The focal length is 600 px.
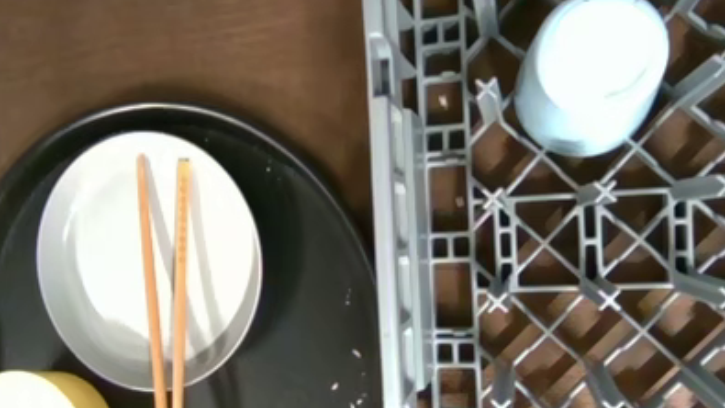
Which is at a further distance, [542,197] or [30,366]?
[30,366]

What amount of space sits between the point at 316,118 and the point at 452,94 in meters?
0.10

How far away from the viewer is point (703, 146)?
0.35 metres

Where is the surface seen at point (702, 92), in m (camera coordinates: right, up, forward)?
(0.188, 0.061, 0.333)

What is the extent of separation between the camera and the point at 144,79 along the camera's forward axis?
46.0 centimetres

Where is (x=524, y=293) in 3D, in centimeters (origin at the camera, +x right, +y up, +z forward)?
(10.1, -5.6, 36.8)

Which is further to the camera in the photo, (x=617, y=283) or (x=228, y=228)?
(x=228, y=228)

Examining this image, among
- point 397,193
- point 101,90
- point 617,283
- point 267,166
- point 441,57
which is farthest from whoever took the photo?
point 101,90

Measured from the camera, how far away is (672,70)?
0.36 meters

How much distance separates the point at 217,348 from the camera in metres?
0.42

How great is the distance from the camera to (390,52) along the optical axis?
12.14 inches

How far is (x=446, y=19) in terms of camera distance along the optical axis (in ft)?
1.25

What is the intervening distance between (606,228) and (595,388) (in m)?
0.10

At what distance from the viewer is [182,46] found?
0.45m

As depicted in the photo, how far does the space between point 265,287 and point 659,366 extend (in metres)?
0.26

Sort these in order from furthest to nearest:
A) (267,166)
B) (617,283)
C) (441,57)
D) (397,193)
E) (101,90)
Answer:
(101,90), (267,166), (441,57), (617,283), (397,193)

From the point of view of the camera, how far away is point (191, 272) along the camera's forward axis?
0.44 metres

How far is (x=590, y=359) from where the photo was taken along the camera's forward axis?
0.36 meters

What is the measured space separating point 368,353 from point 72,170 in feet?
0.86

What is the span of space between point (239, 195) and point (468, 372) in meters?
0.19

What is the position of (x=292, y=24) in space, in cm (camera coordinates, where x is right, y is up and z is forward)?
(-4.9, 12.6, 43.1)

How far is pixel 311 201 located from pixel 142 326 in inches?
6.52

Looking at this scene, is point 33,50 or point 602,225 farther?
point 33,50
